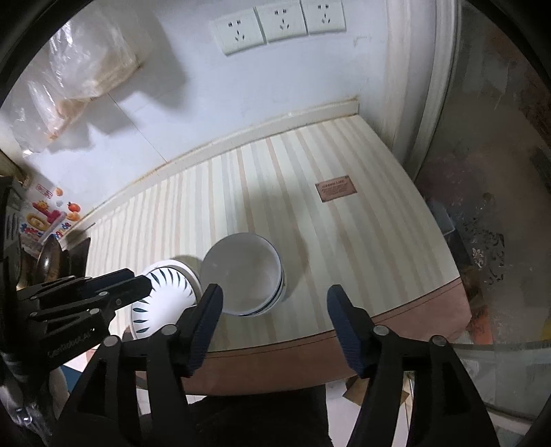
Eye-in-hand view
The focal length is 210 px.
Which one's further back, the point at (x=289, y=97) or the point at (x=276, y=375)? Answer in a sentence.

Out of the point at (x=289, y=97) and the point at (x=276, y=375), the one further from the camera is the point at (x=289, y=97).

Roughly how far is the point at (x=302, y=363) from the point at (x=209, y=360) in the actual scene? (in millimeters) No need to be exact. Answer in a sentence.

Taking depth into account, the point at (x=302, y=363) and the point at (x=209, y=360) are 161 millimeters apart.

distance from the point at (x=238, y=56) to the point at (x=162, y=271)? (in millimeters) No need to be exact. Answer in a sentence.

Taking depth into account, the point at (x=238, y=56) and the point at (x=162, y=271) are 466 millimeters apart.

